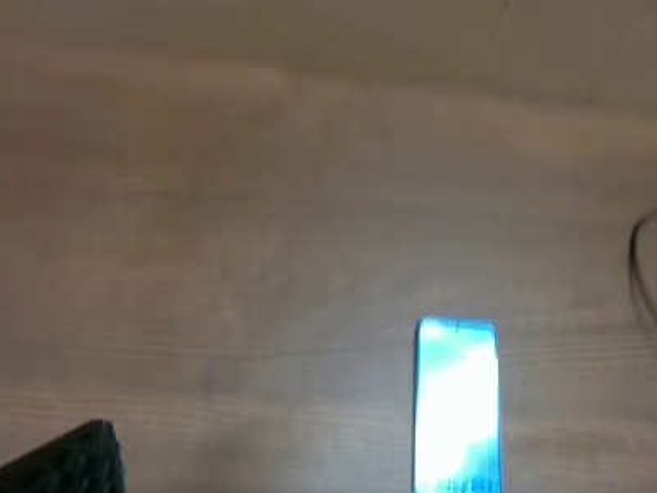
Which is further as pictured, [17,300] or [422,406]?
[17,300]

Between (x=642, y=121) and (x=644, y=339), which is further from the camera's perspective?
(x=642, y=121)

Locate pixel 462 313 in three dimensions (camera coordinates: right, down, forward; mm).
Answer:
(131, 65, 511)

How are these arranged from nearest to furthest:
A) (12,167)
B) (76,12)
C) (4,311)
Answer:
(4,311)
(12,167)
(76,12)

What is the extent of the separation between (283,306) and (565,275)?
0.287 m

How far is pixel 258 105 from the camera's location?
607 millimetres

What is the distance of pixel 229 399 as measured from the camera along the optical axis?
47.0cm

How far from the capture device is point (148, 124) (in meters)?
0.589

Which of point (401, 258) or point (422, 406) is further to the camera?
point (401, 258)

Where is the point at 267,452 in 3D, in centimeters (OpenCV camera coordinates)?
(-5.0, 17.3, 45.3)

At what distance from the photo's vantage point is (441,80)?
0.628 m

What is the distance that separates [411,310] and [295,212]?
15.2 cm

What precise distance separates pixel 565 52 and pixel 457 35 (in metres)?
0.121

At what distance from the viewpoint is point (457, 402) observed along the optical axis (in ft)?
1.533

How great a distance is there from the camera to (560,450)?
0.458 m

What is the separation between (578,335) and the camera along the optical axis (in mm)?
506

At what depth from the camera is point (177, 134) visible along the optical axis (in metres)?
0.585

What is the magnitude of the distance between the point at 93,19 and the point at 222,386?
1.382ft

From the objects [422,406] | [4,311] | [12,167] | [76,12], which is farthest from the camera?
[76,12]

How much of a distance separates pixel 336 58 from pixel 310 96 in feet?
0.178

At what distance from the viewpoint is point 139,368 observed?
1.574ft

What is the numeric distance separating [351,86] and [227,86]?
0.139 m

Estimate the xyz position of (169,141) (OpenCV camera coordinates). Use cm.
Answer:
(-16.3, -10.9, 58.1)
